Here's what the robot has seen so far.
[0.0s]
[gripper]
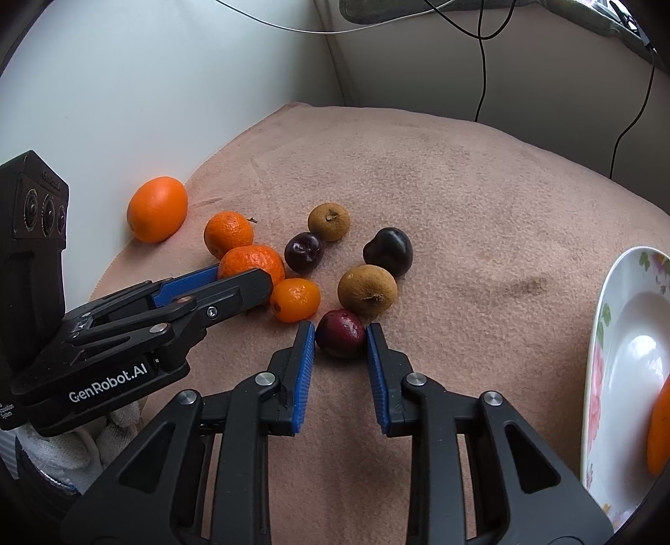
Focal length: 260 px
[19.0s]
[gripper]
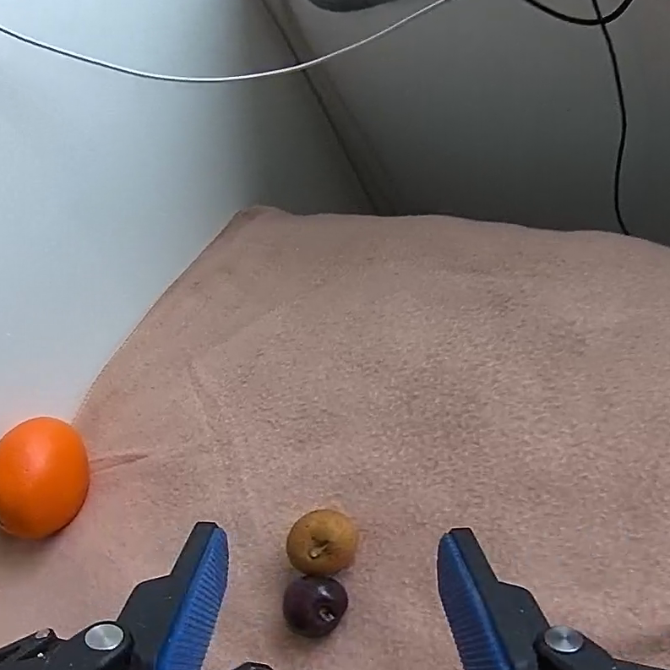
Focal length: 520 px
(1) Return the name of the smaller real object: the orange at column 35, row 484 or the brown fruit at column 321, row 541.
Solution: the brown fruit
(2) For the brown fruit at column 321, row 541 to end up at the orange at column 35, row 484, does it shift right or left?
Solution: left
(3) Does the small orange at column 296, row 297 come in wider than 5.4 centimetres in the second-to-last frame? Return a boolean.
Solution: false
